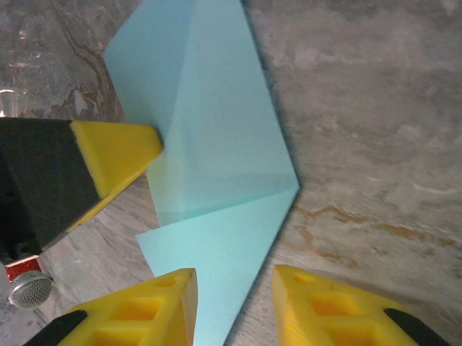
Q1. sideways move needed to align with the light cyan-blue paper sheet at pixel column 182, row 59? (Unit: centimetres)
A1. Maybe 2 cm left.

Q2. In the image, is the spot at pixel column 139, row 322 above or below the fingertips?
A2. The spot at pixel column 139, row 322 appears below the fingertips in the image.

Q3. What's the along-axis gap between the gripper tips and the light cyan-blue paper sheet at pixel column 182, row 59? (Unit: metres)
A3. About 0.06 m, forward only.

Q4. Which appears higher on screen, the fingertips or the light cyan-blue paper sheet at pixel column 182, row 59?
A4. In the picture, the light cyan-blue paper sheet at pixel column 182, row 59 appears higher than the fingertips.

